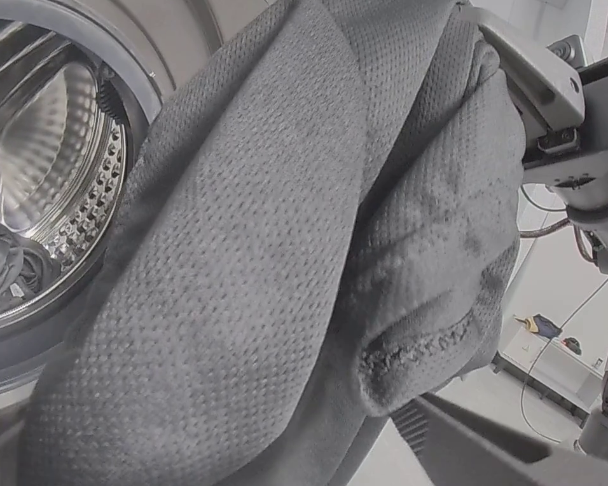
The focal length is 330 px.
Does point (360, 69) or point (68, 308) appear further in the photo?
point (68, 308)

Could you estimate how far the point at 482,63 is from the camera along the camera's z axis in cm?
10.1

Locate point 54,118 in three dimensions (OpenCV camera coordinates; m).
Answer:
(-0.374, -0.192, 0.387)

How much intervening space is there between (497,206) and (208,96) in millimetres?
89

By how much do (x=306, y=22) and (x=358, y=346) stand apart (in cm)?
9.0

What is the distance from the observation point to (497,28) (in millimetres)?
111

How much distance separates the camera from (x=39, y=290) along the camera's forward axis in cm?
32.0

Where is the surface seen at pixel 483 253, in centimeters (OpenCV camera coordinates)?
(5.0, 0.3, 9.0)

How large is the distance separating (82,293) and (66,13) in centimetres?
28.6

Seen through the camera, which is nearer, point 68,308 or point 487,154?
point 487,154

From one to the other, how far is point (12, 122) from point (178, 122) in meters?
0.46

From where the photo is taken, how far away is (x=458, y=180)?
0.09 m

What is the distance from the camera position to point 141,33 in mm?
186

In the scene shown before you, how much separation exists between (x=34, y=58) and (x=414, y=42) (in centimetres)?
48.7

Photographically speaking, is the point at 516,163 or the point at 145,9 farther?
the point at 145,9

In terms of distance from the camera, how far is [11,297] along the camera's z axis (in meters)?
0.28

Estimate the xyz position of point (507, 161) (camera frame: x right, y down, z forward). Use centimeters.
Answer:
(6.5, -2.4, 9.7)

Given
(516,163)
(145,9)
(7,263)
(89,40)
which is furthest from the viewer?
(7,263)

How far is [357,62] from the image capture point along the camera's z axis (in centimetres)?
8.6

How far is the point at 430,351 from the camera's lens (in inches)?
3.38

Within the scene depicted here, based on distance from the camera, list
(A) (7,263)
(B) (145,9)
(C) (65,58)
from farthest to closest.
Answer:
(C) (65,58), (A) (7,263), (B) (145,9)

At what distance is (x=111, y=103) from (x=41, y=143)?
277 millimetres

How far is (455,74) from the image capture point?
97mm
